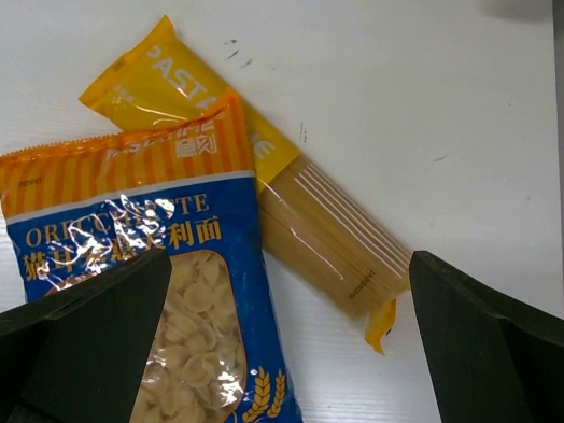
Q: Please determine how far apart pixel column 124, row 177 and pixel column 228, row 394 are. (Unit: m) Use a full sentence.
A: The real-world distance between pixel column 124, row 177 and pixel column 228, row 394 is approximately 0.159 meters.
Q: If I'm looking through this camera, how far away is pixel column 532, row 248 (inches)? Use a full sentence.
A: Pixel column 532, row 248 is at a depth of 14.0 inches.
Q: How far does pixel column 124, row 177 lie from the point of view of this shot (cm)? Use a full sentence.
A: The distance between the lens and pixel column 124, row 177 is 27.9 centimeters.
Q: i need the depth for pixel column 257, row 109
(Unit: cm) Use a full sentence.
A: In camera coordinates, pixel column 257, row 109 has a depth of 35.0 centimeters.
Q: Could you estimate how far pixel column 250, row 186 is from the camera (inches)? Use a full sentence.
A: The estimated depth of pixel column 250, row 186 from the camera is 11.7 inches.
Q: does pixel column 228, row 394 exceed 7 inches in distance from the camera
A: yes
